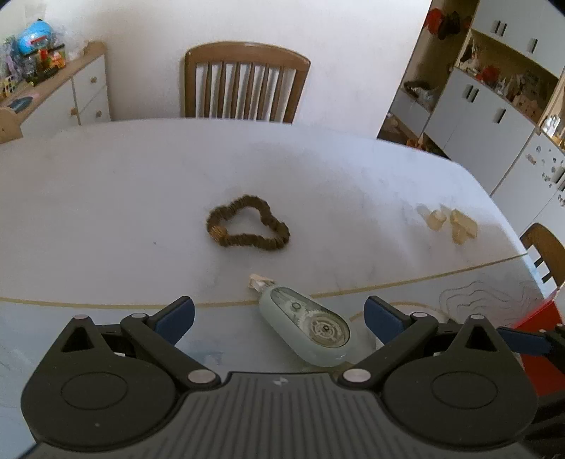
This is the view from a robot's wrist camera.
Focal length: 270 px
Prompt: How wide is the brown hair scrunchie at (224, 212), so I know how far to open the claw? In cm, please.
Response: Something like 7.7 cm.

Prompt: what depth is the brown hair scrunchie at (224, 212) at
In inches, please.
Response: The camera is 10.1 in from the brown hair scrunchie at (224, 212).

